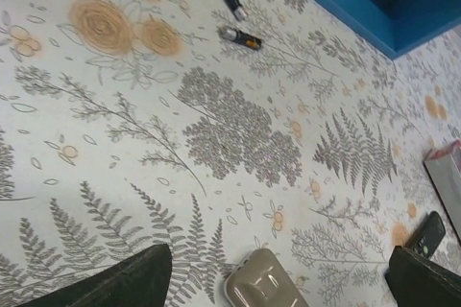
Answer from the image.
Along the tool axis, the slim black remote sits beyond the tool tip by 194 millimeters.
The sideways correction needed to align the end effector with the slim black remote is 179 millimeters to the right.
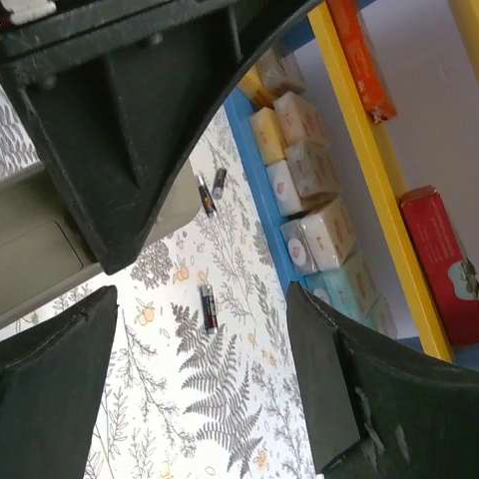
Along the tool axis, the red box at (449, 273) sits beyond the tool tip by 178 millimeters.
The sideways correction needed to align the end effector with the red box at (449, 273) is 279 millimeters to the right.
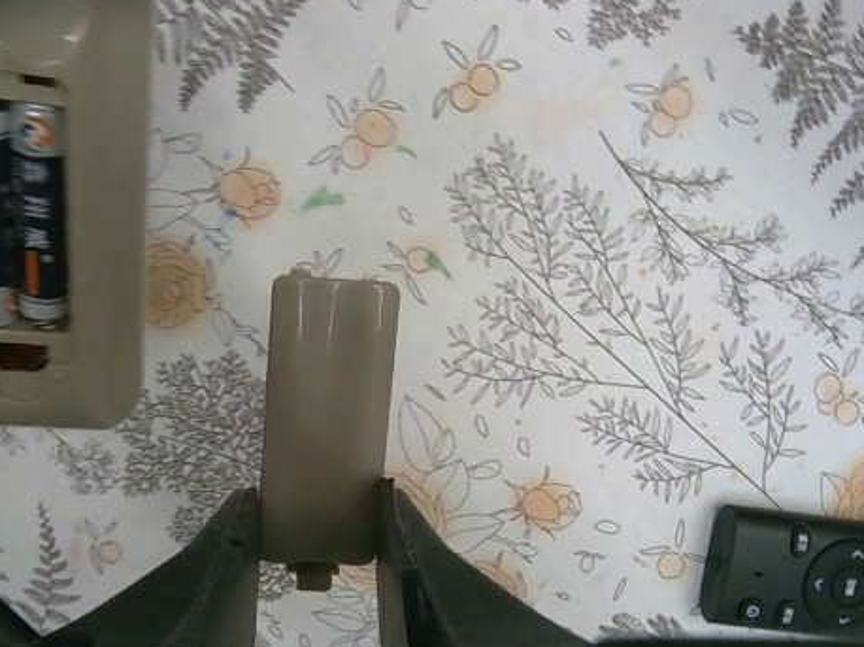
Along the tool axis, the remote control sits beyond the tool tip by 29 millimeters.
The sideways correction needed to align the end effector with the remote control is 146 millimeters to the right.
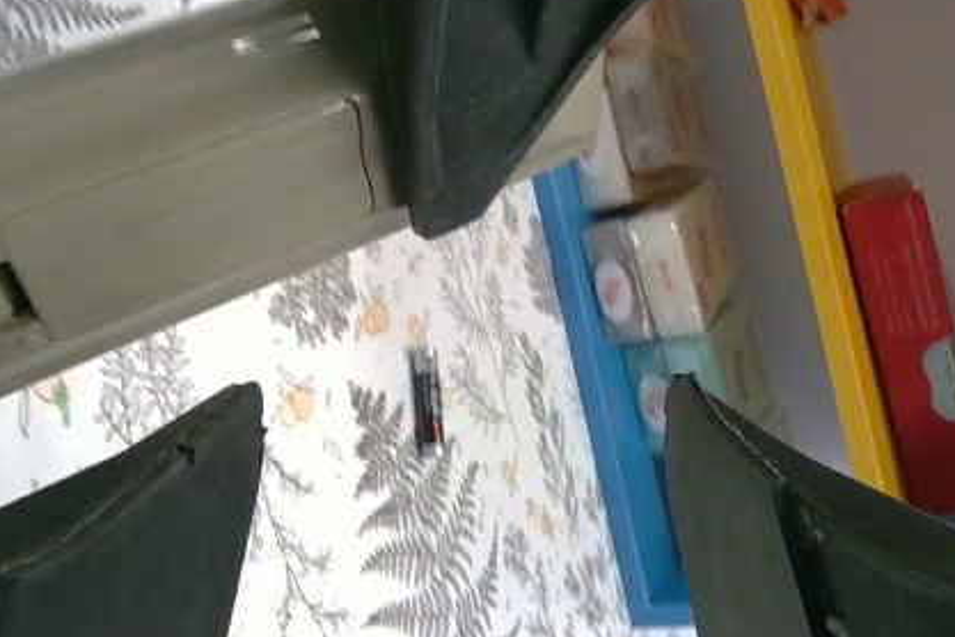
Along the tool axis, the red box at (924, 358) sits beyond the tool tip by 200 millimeters.
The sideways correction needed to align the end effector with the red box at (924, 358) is 245 millimeters to the right.
